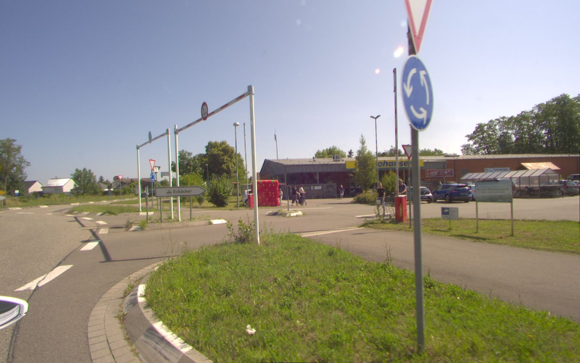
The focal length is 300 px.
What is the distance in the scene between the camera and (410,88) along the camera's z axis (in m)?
2.30

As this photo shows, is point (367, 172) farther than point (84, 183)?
No

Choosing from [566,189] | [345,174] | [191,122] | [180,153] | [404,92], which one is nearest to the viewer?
[404,92]

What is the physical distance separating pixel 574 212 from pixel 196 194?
17.7 meters

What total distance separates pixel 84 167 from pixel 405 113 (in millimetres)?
70544

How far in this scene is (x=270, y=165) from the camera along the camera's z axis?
5486 centimetres

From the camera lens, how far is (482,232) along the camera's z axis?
9.62 metres

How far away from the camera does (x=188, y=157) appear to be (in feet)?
191

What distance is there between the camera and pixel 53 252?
708 centimetres

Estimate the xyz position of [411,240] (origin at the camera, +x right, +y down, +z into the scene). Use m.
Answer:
(3.50, 1.47, 8.54)

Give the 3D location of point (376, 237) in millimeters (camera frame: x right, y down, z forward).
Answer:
(2641, 1475, 9066)

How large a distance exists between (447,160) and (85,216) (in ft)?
146

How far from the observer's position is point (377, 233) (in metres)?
9.62

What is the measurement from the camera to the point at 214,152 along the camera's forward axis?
6912cm

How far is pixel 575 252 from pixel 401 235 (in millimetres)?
3972

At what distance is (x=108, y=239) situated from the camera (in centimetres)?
876

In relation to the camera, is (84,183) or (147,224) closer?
(147,224)

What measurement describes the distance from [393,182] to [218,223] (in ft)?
60.7

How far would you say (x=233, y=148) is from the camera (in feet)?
217

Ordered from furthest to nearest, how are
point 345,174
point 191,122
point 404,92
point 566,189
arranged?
point 345,174
point 566,189
point 191,122
point 404,92

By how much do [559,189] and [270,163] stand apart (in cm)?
3958

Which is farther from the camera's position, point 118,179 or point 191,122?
point 118,179

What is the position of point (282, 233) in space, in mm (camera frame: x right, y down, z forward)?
(-246, 1424, 9406)
